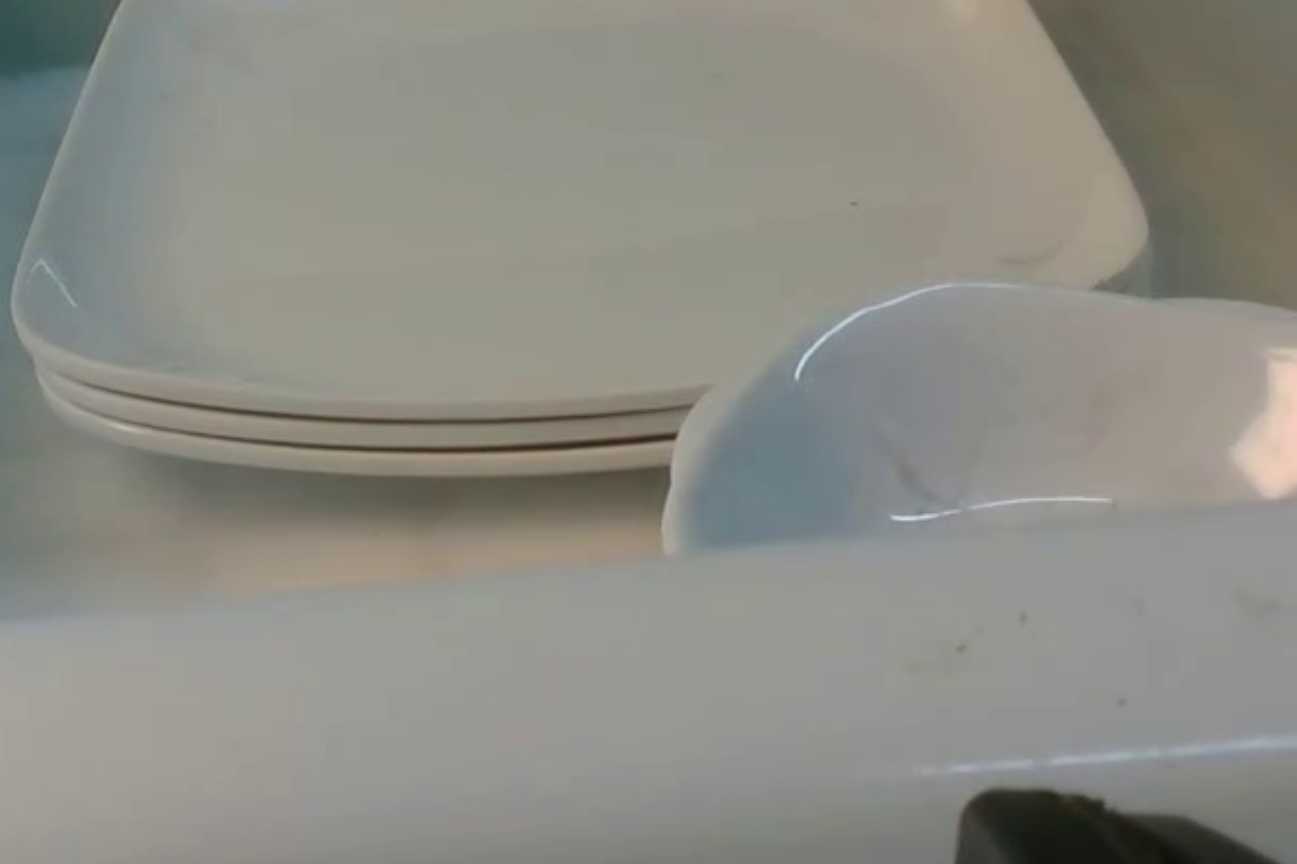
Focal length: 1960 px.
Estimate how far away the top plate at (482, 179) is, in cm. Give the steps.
True size ≈ 24.1 cm
Opposite edges: (35, 217), (1092, 115)
Size in the image = √((1092 - 35)² + (217 - 115)²) = 1062 px
Distance = focal length · true size / size in the image = 1960 · 24.1 / 1062 = 44.5 cm
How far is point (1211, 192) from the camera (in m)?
0.467
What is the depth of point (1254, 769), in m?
0.133
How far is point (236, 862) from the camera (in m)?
0.138
